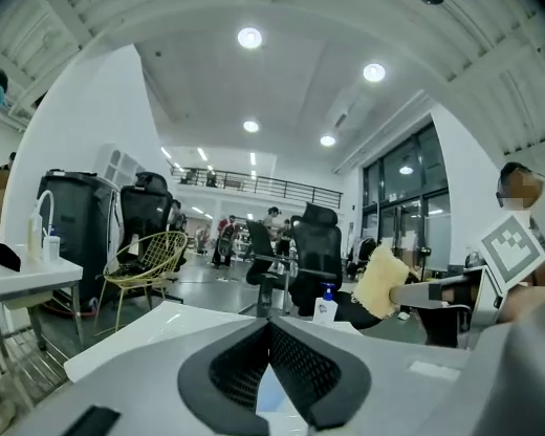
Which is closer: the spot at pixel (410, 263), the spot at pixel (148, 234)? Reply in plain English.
The spot at pixel (148, 234) is closer to the camera.
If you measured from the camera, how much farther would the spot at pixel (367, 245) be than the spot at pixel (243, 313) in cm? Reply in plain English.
My estimate is 274.1 cm.
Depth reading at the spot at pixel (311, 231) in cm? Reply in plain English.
Around 118.9 cm.
